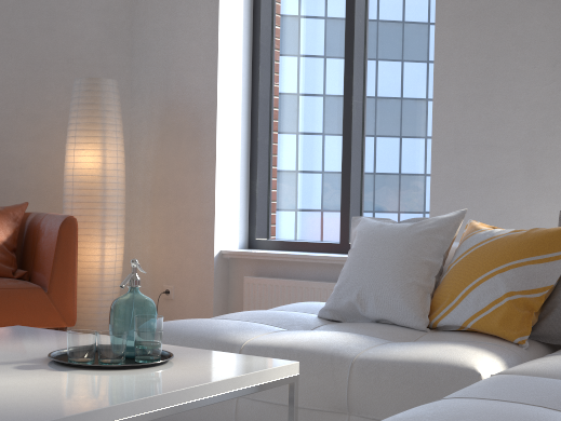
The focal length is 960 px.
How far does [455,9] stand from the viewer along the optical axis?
4.69 m

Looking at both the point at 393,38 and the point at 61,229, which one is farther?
the point at 393,38

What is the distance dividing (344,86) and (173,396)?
3.52m

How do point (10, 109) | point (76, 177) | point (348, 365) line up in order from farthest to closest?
point (10, 109) → point (76, 177) → point (348, 365)

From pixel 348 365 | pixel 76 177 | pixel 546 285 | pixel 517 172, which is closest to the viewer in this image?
pixel 348 365

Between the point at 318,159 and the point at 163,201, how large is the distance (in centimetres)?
94

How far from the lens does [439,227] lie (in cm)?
358

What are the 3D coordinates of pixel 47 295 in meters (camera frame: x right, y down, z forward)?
(-1.11, 0.40, 4.50)

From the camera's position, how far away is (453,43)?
15.4 feet

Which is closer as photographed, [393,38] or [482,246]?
[482,246]

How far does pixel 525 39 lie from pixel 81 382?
3.06m

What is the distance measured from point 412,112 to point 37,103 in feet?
7.21

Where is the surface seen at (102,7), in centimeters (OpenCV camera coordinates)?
(-107, -122, 574)

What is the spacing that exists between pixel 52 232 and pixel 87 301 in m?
0.76

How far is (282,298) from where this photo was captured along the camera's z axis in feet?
17.2

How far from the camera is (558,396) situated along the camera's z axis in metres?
2.24

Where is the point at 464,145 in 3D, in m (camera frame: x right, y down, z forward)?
(0.88, -0.31, 4.65)

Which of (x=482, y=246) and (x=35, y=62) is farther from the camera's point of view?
(x=35, y=62)

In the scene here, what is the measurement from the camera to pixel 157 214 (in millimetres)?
5664

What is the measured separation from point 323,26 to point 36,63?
1.71 metres

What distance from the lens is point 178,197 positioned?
5577mm

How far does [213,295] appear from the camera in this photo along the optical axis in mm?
5442

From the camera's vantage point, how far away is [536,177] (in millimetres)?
4468
